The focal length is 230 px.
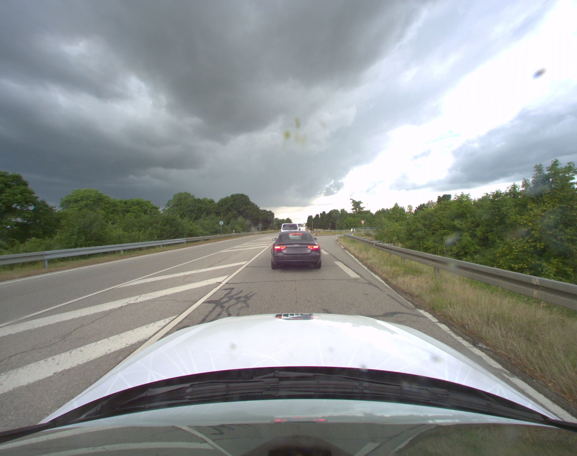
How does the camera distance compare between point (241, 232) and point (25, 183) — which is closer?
point (25, 183)

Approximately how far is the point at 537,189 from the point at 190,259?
788 inches

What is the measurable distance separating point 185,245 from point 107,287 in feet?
49.4

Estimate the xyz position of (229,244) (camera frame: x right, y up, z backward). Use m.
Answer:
(-5.61, -1.56, -22.05)

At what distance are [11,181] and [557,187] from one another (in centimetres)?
4921

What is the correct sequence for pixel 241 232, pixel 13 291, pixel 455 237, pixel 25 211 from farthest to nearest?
pixel 241 232, pixel 25 211, pixel 455 237, pixel 13 291

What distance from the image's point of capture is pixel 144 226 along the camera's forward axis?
19.7m

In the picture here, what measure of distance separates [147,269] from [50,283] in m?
2.61

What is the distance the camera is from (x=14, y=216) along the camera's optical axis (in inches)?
1039

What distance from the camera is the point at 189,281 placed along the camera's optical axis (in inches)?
267

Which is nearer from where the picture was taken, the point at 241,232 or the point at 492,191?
the point at 492,191

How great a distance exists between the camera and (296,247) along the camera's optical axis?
7.77 meters

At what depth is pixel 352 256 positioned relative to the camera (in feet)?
37.7

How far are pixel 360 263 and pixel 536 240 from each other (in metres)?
11.9

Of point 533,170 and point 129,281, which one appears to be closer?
point 129,281

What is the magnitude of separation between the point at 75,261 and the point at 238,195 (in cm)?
6116

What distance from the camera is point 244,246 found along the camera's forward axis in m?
19.0

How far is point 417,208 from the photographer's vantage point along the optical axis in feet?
237

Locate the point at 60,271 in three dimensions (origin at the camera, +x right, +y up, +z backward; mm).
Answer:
(-8507, -1601, -8760)

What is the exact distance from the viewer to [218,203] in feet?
240

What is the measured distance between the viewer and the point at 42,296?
18.0 feet

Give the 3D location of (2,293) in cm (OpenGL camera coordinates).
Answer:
(-710, -161, -586)

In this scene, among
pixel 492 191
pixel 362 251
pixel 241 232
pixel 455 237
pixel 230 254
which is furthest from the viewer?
pixel 241 232
